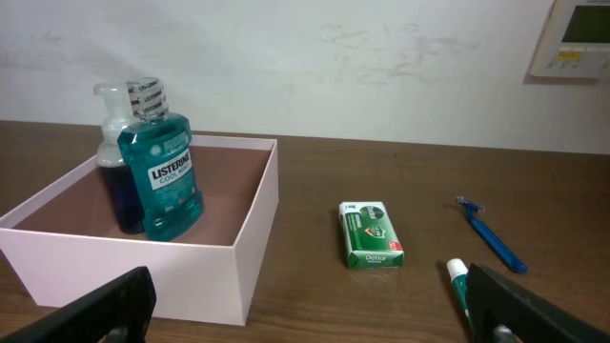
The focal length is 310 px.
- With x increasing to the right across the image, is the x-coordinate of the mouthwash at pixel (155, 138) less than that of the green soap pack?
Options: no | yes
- yes
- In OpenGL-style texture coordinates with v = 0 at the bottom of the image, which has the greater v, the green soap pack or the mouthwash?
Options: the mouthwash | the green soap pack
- the mouthwash
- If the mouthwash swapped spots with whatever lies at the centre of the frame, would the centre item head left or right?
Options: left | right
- left
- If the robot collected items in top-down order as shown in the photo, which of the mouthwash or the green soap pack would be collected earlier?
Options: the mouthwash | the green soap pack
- the mouthwash
